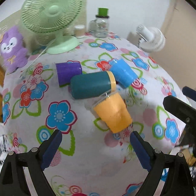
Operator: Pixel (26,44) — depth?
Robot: 32.4cm
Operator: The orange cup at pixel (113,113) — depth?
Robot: 18.1cm
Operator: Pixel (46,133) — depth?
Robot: 19.8cm
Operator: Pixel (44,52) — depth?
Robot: 36.7cm
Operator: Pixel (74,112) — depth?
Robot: 23.3cm
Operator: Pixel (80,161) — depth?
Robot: 17.5cm
